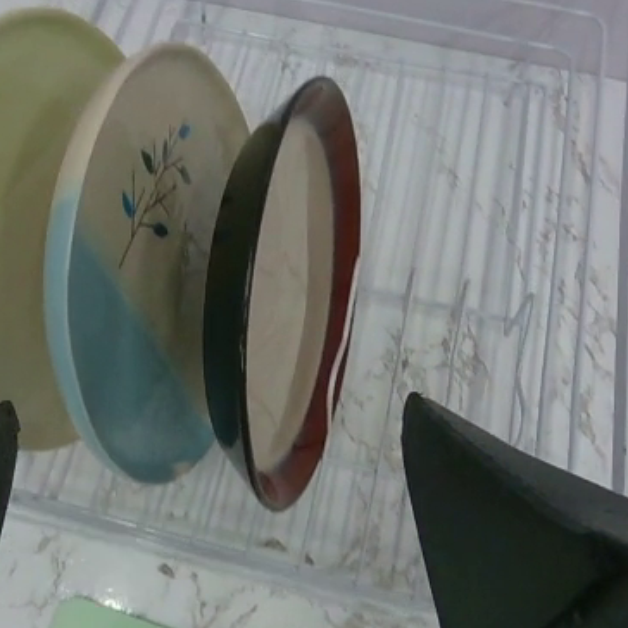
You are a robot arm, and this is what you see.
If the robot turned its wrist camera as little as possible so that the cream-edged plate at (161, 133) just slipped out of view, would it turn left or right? Right.
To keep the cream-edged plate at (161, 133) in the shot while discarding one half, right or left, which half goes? Right.
